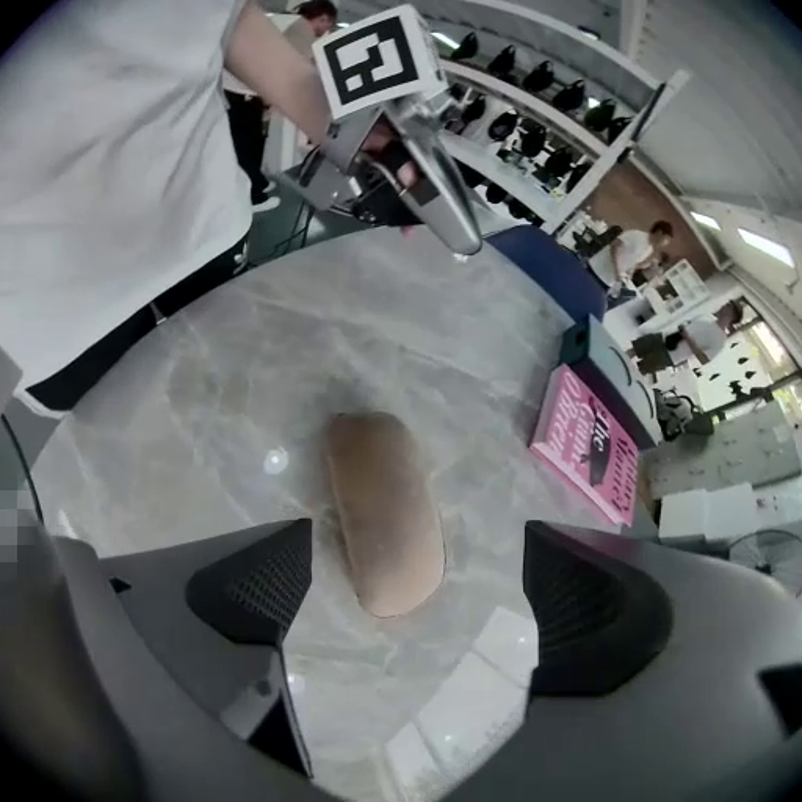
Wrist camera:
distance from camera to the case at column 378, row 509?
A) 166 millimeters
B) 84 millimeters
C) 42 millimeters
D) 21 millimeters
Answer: A) 166 millimeters
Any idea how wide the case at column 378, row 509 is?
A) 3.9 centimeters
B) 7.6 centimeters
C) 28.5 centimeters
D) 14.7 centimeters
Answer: B) 7.6 centimeters
